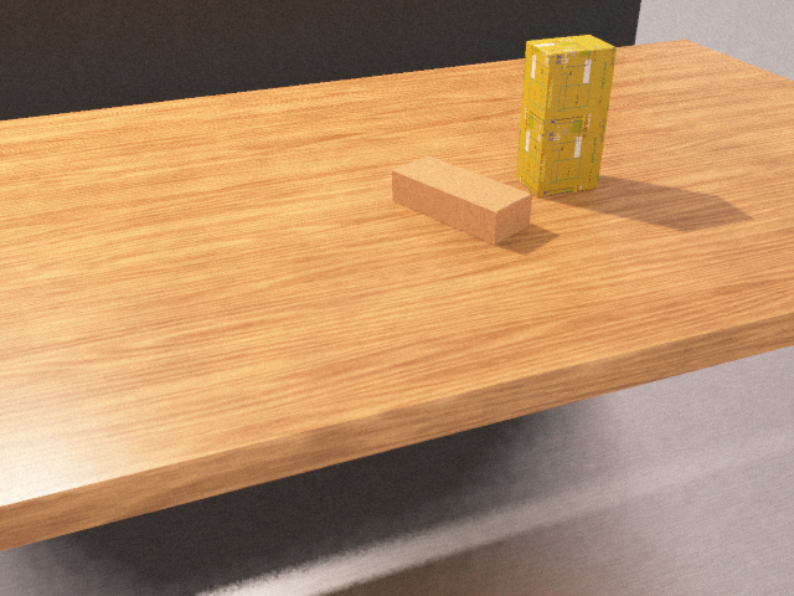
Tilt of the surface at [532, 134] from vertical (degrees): 0
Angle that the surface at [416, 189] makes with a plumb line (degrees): 0
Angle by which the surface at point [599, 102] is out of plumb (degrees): 0
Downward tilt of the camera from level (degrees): 33
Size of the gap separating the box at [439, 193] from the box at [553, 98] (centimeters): 4.6
